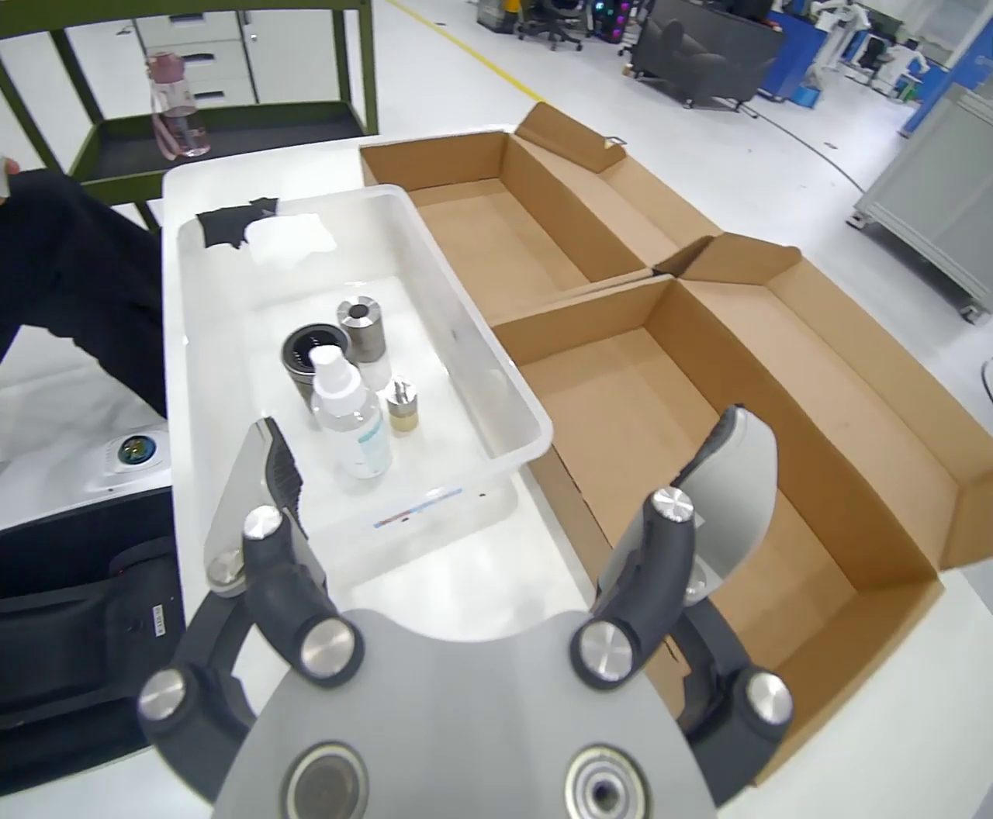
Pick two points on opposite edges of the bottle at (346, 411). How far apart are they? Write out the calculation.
Actual size ~ 3.9 cm
Edge pixels: (318, 423), (379, 398)
Apparent size = sqrt((379 - 318)**2 + (423 - 398)**2) = 66 px
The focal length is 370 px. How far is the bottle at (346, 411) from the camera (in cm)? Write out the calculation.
Depth = focal length * actual size / apparent size = 370 * 3.9 / 66 = 21.9 cm
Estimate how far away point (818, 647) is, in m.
0.243
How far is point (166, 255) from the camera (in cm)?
41.0
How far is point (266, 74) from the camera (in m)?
1.482
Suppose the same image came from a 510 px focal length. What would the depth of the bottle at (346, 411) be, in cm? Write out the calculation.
Depth = focal length * actual size / apparent size = 510 * 3.9 / 66 = 30.1 cm
